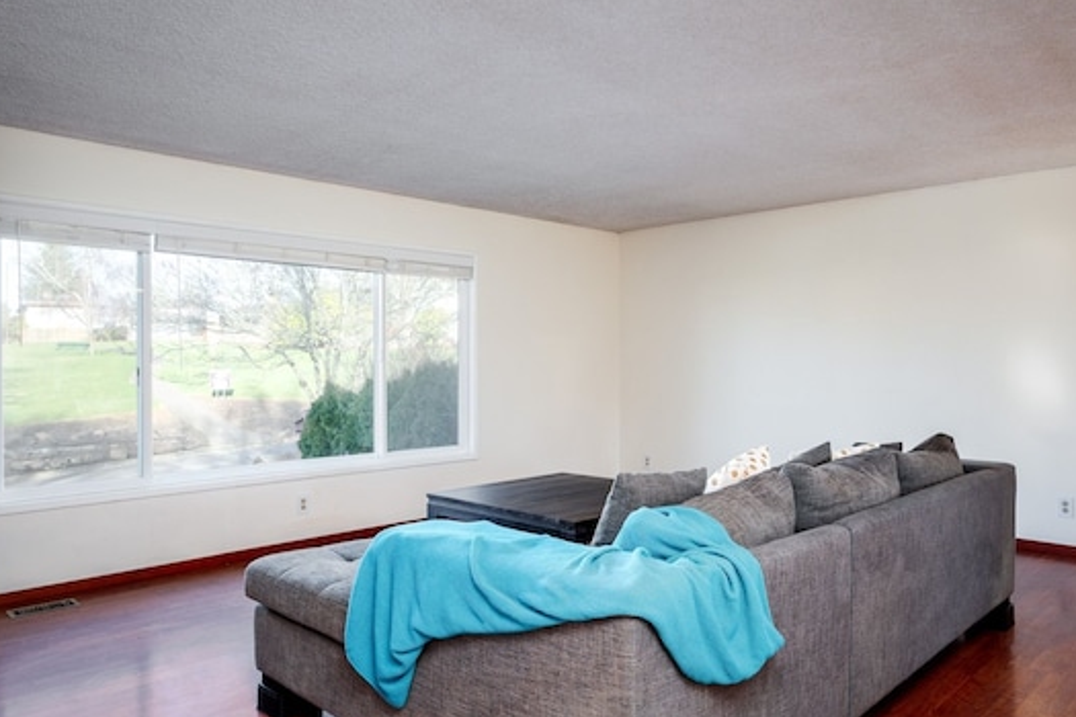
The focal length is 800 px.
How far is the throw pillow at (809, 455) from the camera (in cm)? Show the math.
Edges: (784, 465), (831, 444)
Real size ≈ 19.1 cm
Size in the image = sqrt((831 - 784)^2 + (465 - 444)^2) = 51 px
Distance from the camera = focal length * real size / size in the image = 800 * 19.1 / 51 = 299.6 cm
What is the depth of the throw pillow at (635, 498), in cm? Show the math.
Edges: (593, 532), (707, 471)
Real size ≈ 38.0 cm
Size in the image = sqrt((707 - 593)^2 + (532 - 471)^2) = 129 px
Distance from the camera = focal length * real size / size in the image = 800 * 38.0 / 129 = 235.7 cm
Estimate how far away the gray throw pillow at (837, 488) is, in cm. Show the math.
Edges: (793, 499), (899, 478)
Real size ≈ 33.8 cm
Size in the image = sqrt((899 - 793)^2 + (499 - 478)^2) = 108 px
Distance from the camera = focal length * real size / size in the image = 800 * 33.8 / 108 = 250.4 cm
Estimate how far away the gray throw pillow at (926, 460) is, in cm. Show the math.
Edges: (898, 472), (958, 451)
Real size ≈ 24.7 cm
Size in the image = sqrt((958 - 898)^2 + (472 - 451)^2) = 64 px
Distance from the camera = focal length * real size / size in the image = 800 * 24.7 / 64 = 308.8 cm
